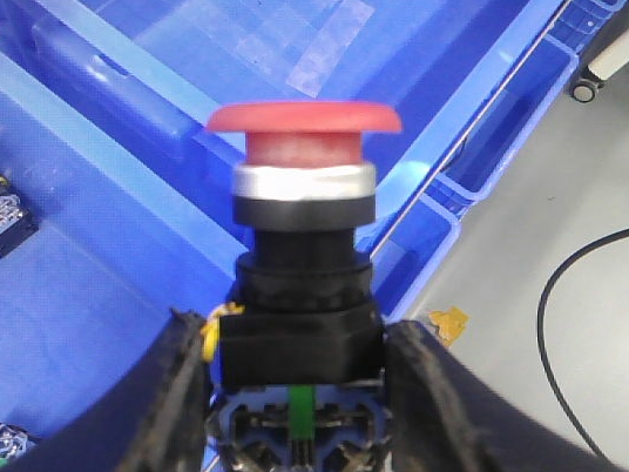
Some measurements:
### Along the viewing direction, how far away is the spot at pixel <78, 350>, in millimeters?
373 mm

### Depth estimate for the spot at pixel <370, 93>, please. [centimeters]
51.6 cm

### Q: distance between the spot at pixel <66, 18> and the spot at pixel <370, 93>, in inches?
11.4 in

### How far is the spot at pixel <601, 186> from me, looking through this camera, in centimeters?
147.2 cm

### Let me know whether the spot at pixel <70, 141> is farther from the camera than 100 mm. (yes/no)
yes

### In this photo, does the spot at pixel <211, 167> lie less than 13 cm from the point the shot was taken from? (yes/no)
no

